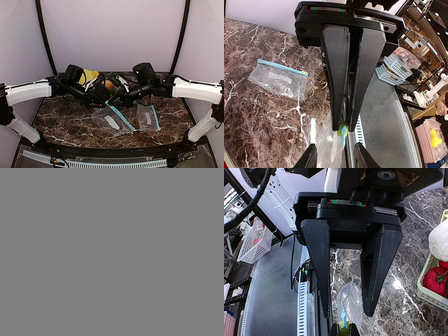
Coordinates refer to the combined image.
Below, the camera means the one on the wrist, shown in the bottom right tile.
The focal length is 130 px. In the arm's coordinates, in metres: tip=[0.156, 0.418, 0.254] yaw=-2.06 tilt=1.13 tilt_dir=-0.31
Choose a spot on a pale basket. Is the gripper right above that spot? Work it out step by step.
Pale basket: at (440, 300)
Where the gripper would land: (344, 329)
Gap right in the picture ≈ 0.139 m
Gap up in the picture ≈ 0.047 m
Picture right, in the arm's axes = (cos(yaw), sin(yaw)) = (cos(-2.06), sin(-2.06)) = (-0.470, -0.883)
Picture up, in the arm's axes = (-sin(yaw), cos(yaw)) = (0.883, -0.470)
Move = gap right × picture right + gap up × picture up = 0.139 × (-0.470, -0.883) + 0.047 × (0.883, -0.470) = (-0.024, -0.145) m
Goal = tip + move = (0.156, 0.418) + (-0.024, -0.145) = (0.132, 0.273) m
Distance to move = √((-0.024)² + (-0.145)²) = 0.147 m
Lined up (within 0.02 m)? 0.147 ≥ 0.02, so no
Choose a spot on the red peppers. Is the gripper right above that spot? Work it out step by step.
Red peppers: at (436, 279)
Where the gripper would land: (344, 329)
Gap right in the picture ≈ 0.150 m
Gap up in the picture ≈ 0.100 m
Picture right, in the arm's axes = (cos(yaw), sin(yaw)) = (cos(-2.06), sin(-2.06)) = (-0.470, -0.883)
Picture up, in the arm's axes = (-sin(yaw), cos(yaw)) = (0.883, -0.470)
Move = gap right × picture right + gap up × picture up = 0.150 × (-0.470, -0.883) + 0.100 × (0.883, -0.470) = (0.018, -0.179) m
Goal = tip + move = (0.156, 0.418) + (0.018, -0.179) = (0.174, 0.239) m
Distance to move = √(0.018² + (-0.179)²) = 0.180 m
Lined up (within 0.02 m)? 0.180 ≥ 0.02, so no
